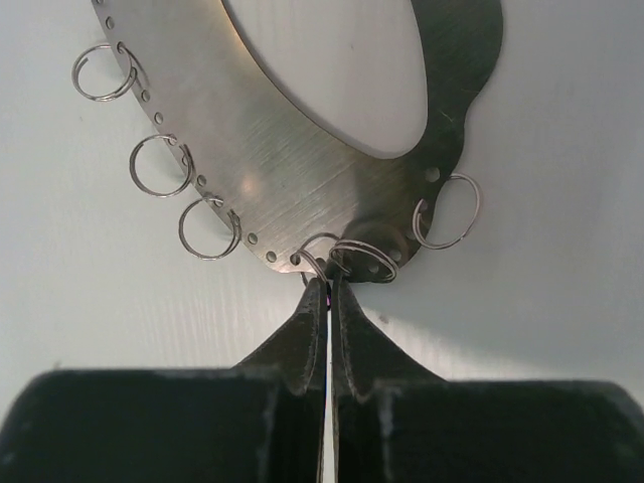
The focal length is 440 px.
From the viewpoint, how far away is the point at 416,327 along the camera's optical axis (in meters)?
0.15

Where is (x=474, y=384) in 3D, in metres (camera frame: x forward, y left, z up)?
(0.033, -0.012, -0.011)

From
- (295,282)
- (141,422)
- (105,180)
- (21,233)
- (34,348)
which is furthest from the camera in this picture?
(34,348)

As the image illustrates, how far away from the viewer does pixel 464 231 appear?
132 millimetres

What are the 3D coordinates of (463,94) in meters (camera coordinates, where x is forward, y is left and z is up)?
(0.121, -0.040, 0.042)

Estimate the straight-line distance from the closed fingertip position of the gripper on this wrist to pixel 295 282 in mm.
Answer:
18

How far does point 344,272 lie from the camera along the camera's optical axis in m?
0.15

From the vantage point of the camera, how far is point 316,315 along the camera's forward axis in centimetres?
10.9

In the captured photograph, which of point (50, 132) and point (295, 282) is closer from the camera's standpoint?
point (295, 282)

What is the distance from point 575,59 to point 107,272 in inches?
7.87

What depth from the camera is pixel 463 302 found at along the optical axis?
0.454ft

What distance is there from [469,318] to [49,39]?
0.650 ft

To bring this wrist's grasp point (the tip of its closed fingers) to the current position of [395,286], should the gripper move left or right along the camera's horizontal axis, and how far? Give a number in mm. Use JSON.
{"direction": "right", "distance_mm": 22}

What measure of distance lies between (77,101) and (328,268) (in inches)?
5.08

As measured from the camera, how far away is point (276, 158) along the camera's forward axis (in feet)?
0.49

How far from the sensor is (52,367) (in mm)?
244

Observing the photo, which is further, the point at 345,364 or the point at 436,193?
the point at 436,193

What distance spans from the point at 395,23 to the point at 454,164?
4.4 cm

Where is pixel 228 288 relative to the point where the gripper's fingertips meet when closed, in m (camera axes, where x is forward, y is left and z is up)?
(0.027, 0.040, -0.002)

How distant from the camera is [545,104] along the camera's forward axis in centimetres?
11.5

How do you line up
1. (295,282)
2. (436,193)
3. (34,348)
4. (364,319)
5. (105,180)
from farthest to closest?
(34,348), (105,180), (295,282), (436,193), (364,319)

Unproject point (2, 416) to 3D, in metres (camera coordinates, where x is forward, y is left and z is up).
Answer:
(0.282, 0.205, -0.112)

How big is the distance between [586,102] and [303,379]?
0.10 metres

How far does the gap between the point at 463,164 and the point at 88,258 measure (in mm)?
174

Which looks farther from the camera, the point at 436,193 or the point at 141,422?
the point at 436,193

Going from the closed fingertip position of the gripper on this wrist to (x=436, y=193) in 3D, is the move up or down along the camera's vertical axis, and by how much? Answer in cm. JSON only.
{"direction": "up", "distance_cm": 3.1}

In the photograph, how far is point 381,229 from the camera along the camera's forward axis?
140 mm
